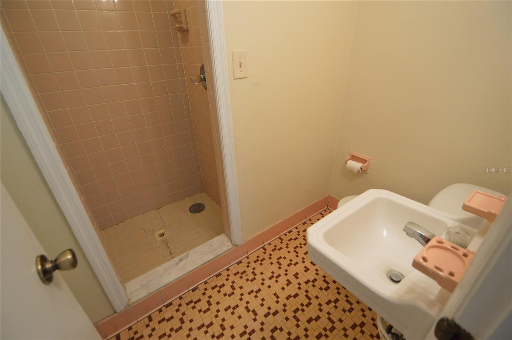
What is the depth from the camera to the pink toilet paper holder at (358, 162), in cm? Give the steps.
Opposite edges: (345, 162), (370, 162)
Physical span parallel to the image plane ≈ 18.7 cm
Span in pixels = 370 - 345 = 25 px
Focal length ≈ 210 px
Depth = focal length · physical span / span in pixels = 210 · 18.7 / 25 = 157.1 cm
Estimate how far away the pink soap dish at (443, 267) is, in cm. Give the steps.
Opposite edges: (420, 250), (462, 277)
Physical span parallel to the image plane ≈ 10.3 cm
Span in pixels = √((462 - 420)² + (277 - 250)²) = 50 px
Depth = focal length · physical span / span in pixels = 210 · 10.3 / 50 = 43.3 cm
